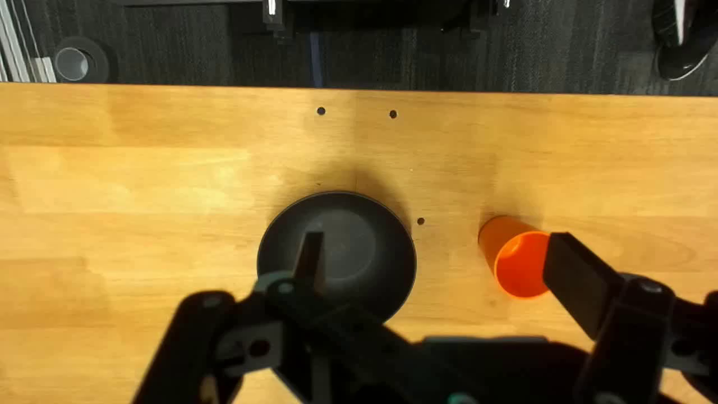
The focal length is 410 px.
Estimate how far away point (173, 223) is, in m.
0.494
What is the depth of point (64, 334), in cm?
53.3
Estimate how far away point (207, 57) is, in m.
1.129
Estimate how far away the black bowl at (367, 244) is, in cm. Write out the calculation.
Real size: about 16.8 cm
Edges: (273, 221), (415, 273)
Apparent size = sqrt((415 - 273)^2 + (273 - 221)^2) = 151 px
Distance = focal length * real size / apparent size = 410 * 16.8 / 151 = 45.6 cm
